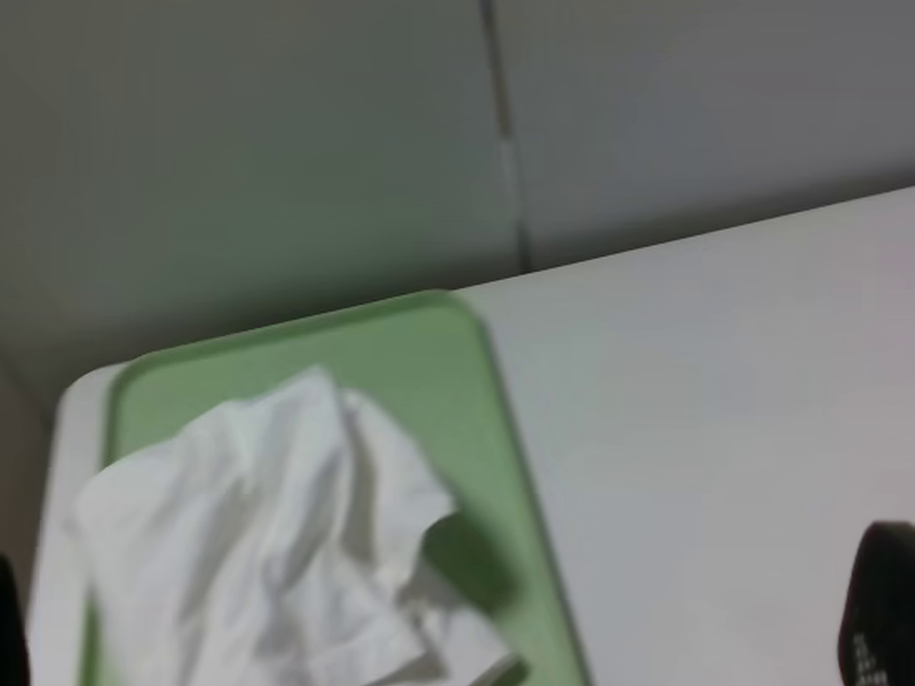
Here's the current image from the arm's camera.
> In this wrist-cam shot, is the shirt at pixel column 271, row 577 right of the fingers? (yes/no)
no
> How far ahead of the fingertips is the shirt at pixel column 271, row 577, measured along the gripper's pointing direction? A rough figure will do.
approx. 0.28 m
